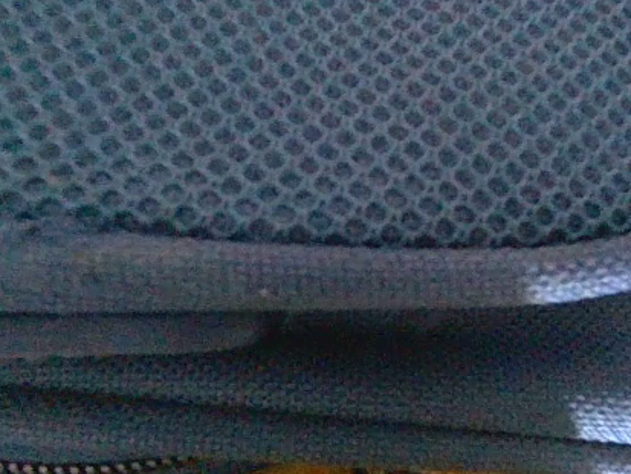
Please compute the straight-line distance between the spot at (x=97, y=301) and the spot at (x=399, y=412).
(A) 9.3 cm (B) 3.7 cm (C) 5.9 cm
Answer: (B) 3.7 cm
Please compute the straight-line distance between the spot at (x=503, y=26) and the spot at (x=213, y=173).
(A) 2.3 cm (B) 1.3 cm (C) 7.4 cm (D) 4.2 cm
Answer: (D) 4.2 cm
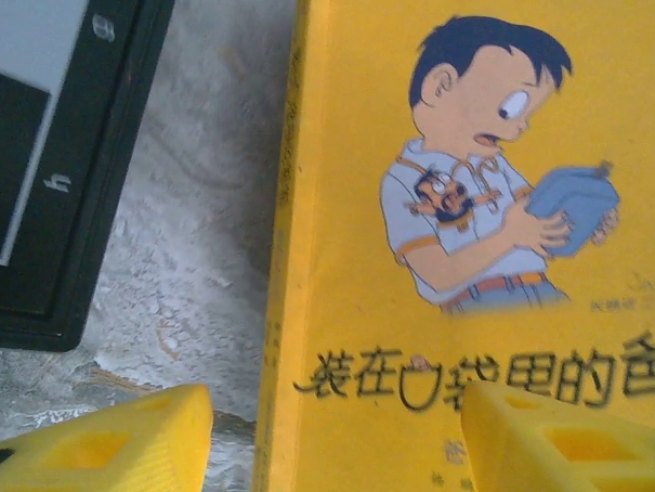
Please compute the straight-line distance between the spot at (x=44, y=400) and the spot at (x=155, y=286).
(A) 3.3 cm (B) 4.7 cm (C) 2.4 cm
Answer: (B) 4.7 cm
Please compute the straight-line distance between the spot at (x=490, y=108) and the spot at (x=147, y=195).
(A) 39.9 cm (B) 11.4 cm (C) 6.1 cm (D) 21.4 cm
Answer: (B) 11.4 cm
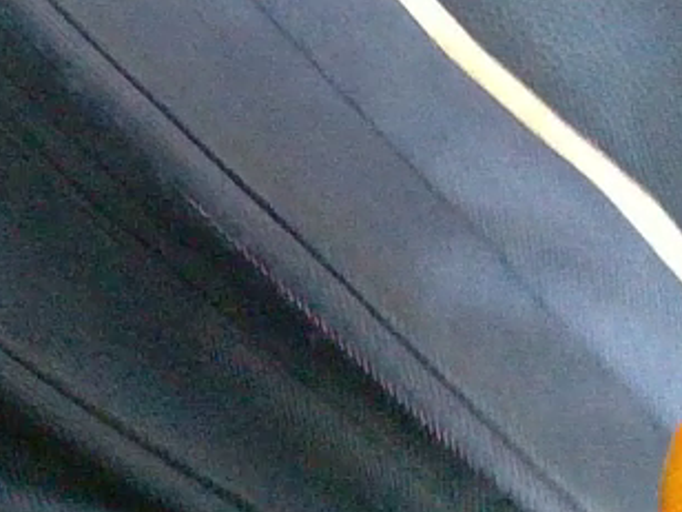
Please compute the straight-line distance between the spot at (x=9, y=9) and the spot at (x=94, y=154).
(A) 4.5 cm (B) 1.0 cm (C) 2.1 cm (D) 0.5 cm
Answer: (C) 2.1 cm
Please compute the straight-line distance between the spot at (x=49, y=484) and the spot at (x=5, y=145).
(A) 9.0 cm (B) 18.4 cm (C) 4.4 cm (D) 37.8 cm
Answer: (C) 4.4 cm
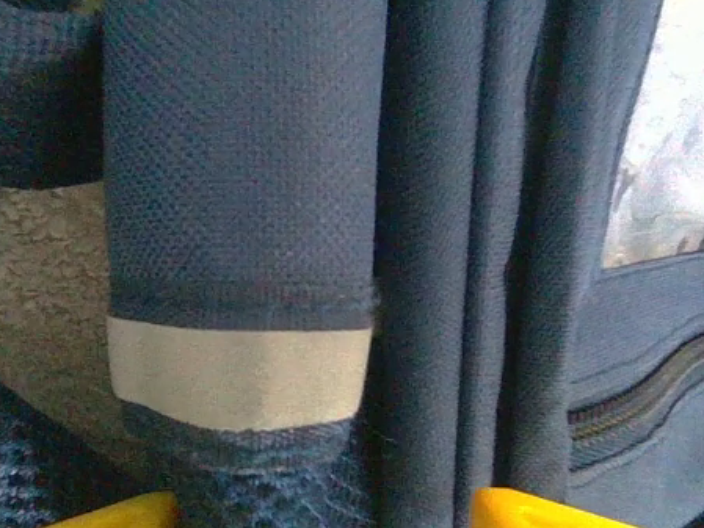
Please compute the straight-line distance between the spot at (x=223, y=221) and the spot at (x=76, y=285).
(A) 0.9 cm (B) 4.2 cm (C) 2.5 cm (D) 1.5 cm
Answer: (B) 4.2 cm
Please compute the straight-line distance between the spot at (x=35, y=452) and the spot at (x=215, y=473).
(A) 1.5 cm (B) 3.2 cm
Answer: (B) 3.2 cm
